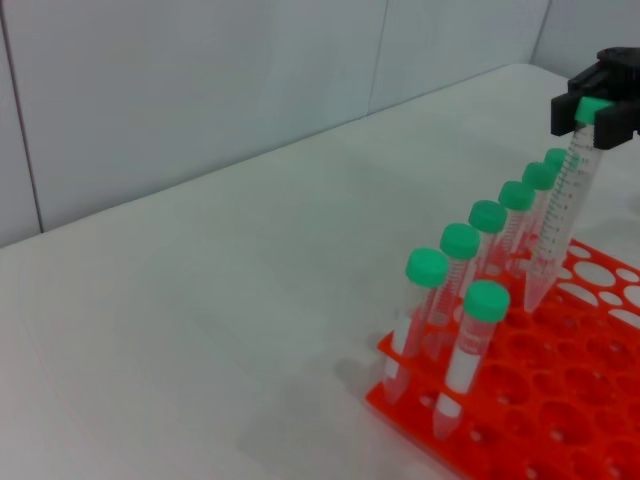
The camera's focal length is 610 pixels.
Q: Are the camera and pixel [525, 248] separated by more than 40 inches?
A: no
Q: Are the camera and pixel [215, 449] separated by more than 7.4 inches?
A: yes
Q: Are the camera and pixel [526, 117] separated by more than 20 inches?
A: yes
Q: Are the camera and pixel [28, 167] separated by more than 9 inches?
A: yes
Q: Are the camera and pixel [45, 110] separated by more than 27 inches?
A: no
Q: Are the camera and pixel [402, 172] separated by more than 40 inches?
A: no
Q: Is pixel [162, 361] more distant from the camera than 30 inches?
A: no
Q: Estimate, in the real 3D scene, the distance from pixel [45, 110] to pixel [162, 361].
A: 8.1 inches
